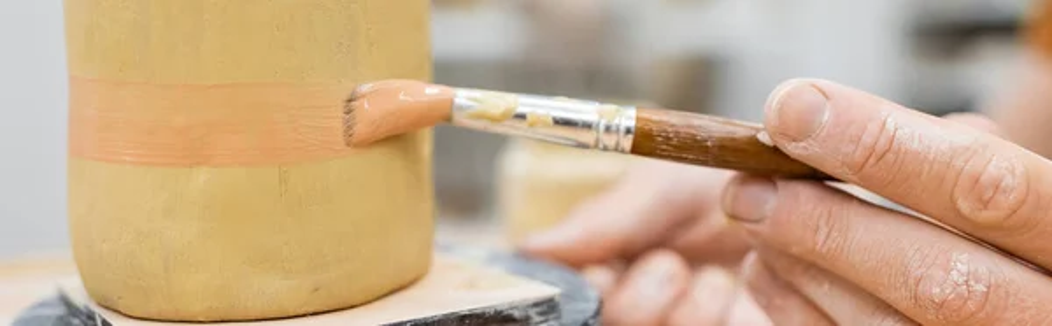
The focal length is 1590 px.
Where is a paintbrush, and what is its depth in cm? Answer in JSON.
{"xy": [568, 127], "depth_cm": 37.0}
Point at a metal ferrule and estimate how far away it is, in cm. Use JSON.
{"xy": [547, 120], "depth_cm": 37.0}
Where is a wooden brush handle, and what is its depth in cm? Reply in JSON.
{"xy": [712, 144], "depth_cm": 37.1}
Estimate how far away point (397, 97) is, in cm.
36.6
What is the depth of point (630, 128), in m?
0.367
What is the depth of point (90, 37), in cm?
35.8
